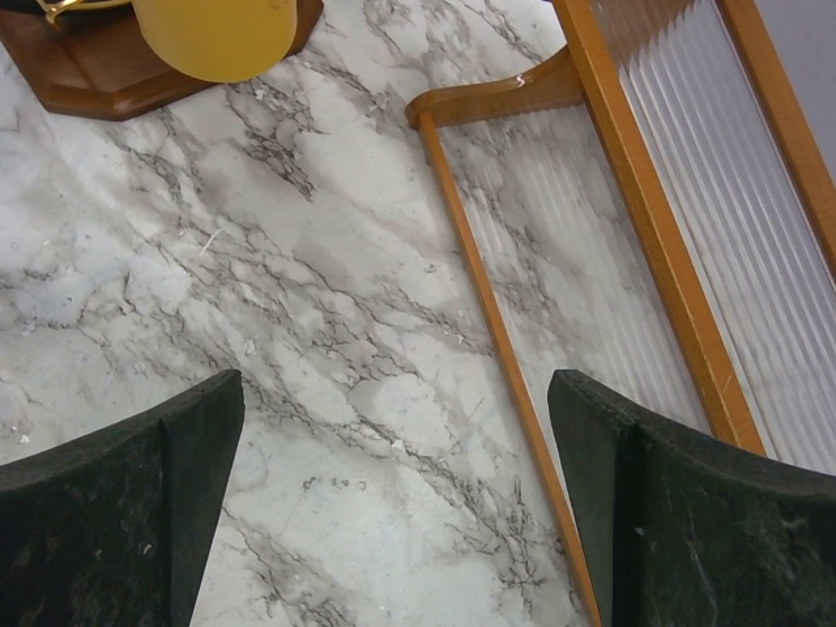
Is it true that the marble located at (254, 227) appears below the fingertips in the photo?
No.
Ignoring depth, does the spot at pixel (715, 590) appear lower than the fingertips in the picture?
Yes.
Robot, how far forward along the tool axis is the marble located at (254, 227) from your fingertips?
0.202 metres more.
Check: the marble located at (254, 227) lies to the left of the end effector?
Yes.
